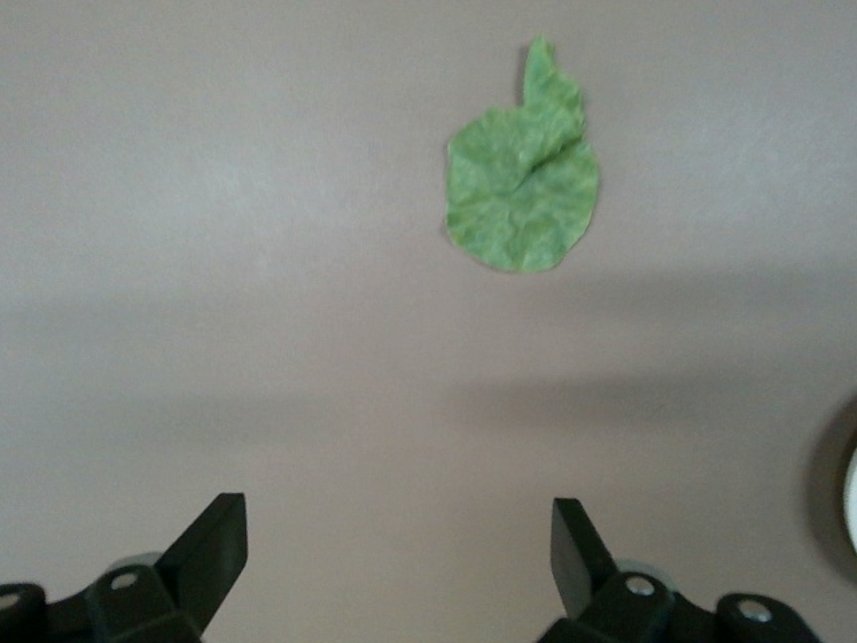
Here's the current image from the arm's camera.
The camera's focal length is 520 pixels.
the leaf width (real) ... 12.0 centimetres
